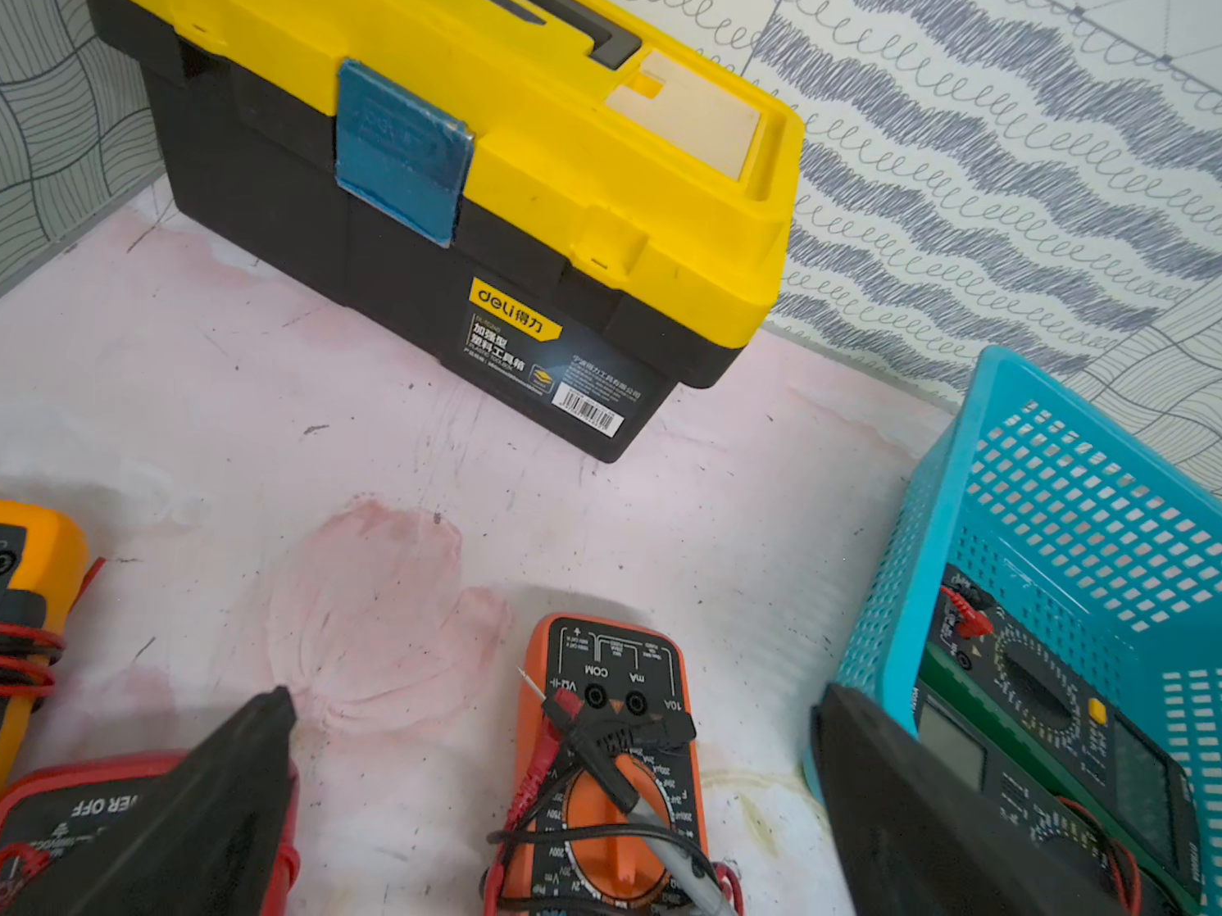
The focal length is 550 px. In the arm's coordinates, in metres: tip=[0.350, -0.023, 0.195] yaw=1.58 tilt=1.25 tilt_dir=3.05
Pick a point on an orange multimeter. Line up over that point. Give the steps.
Orange multimeter: at (613, 661)
Where the gripper would land: (423, 862)
Error right in the picture ~ 0.071 m
Error up in the picture ~ 0.067 m
Picture right, in the arm's axes = (cos(yaw), sin(yaw)) = (cos(1.58), sin(1.58)) = (-0.009, 1.000)
Picture up, in the arm's axes = (-sin(yaw), cos(yaw)) = (-1.000, -0.009)
Move = error right * picture right + error up * picture up = 0.071 * (-0.009, 1.000) + 0.067 * (-1.000, -0.009) = (-0.068, 0.070) m
Target = tip + move = (0.350, -0.023) + (-0.068, 0.070) = (0.282, 0.047) m
Distance to move = sqrt((-0.068)**2 + 0.070**2) = 0.098 m
Lined up already (within 0.02 m)? 0.098 >= 0.02, so no
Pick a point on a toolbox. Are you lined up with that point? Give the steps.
Toolbox: at (449, 139)
Where the gripper would land: (423, 862)
Error right in the picture ~ -0.045 m (as if seen from straight overhead; perspective puts the point's pixel right of the landing spot)
Error up in the picture ~ 0.213 m
Picture right, in the arm's axes = (cos(yaw), sin(yaw)) = (cos(1.58), sin(1.58)) = (-0.009, 1.000)
Picture up, in the arm's axes = (-sin(yaw), cos(yaw)) = (-1.000, -0.009)
Move = error right * picture right + error up * picture up = -0.045 * (-0.009, 1.000) + 0.213 * (-1.000, -0.009) = (-0.213, -0.047) m
Target = tip + move = (0.350, -0.023) + (-0.213, -0.047) = (0.137, -0.070) m
Distance to move = sqrt((-0.213)**2 + (-0.047)**2) = 0.218 m
Lined up (within 0.02 m)? 0.218 >= 0.02, so no
